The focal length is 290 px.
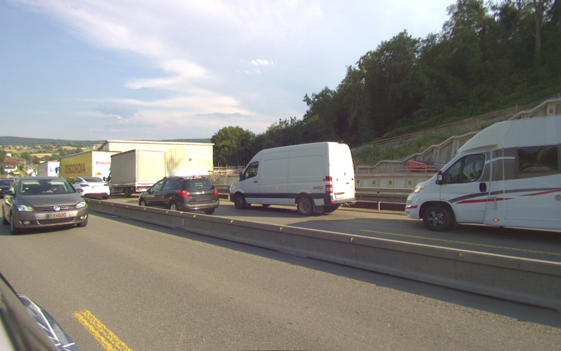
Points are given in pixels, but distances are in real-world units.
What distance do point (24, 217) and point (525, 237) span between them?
1285cm

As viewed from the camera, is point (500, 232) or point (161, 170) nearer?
point (500, 232)

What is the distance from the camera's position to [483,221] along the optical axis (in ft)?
22.9

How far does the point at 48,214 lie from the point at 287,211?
8091 millimetres

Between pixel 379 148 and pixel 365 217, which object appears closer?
pixel 365 217

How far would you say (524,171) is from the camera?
6.40 metres

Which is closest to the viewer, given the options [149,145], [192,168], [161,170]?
[161,170]

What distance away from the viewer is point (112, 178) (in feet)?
76.4

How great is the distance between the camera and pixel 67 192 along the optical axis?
9.62m

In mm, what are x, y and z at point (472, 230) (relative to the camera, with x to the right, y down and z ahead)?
(5097, 1423, 7591)

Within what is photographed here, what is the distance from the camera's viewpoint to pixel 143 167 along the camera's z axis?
20.8 m

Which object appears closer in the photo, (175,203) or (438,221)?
(438,221)

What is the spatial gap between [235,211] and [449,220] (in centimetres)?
831

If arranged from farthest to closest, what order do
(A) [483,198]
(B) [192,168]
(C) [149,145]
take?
1. (B) [192,168]
2. (C) [149,145]
3. (A) [483,198]

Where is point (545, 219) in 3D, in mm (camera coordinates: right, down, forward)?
(5706, 924, 6182)

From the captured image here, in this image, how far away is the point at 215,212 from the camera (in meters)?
11.2

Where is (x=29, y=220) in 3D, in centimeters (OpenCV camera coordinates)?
(-695, 125, 820)

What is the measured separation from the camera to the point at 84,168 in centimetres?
2821

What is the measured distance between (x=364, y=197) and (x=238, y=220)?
5.57 metres

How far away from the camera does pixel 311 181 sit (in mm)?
10523

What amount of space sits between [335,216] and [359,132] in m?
71.1

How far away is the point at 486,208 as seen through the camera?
6952 mm

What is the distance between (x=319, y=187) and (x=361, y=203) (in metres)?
4.17
